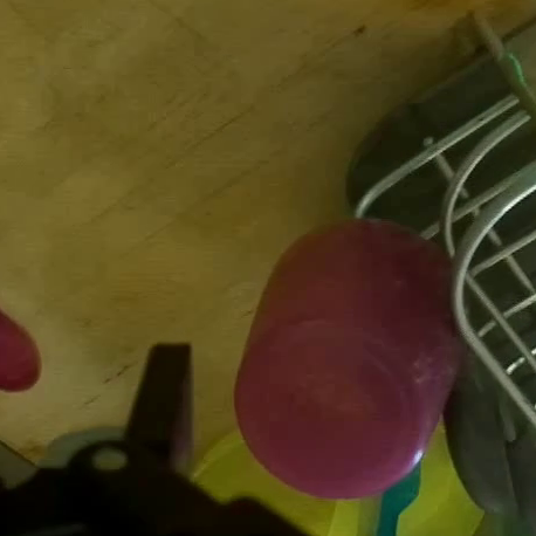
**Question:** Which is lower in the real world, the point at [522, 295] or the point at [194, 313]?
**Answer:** point at [194, 313]

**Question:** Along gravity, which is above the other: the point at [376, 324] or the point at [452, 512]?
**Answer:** point at [376, 324]

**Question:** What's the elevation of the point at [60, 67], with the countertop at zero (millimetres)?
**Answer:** 0

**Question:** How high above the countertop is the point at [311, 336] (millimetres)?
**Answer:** 137

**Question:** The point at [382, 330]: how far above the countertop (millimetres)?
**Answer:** 136

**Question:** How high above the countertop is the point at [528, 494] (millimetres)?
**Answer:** 122

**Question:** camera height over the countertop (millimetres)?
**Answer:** 312

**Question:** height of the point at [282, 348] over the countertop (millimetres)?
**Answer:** 136

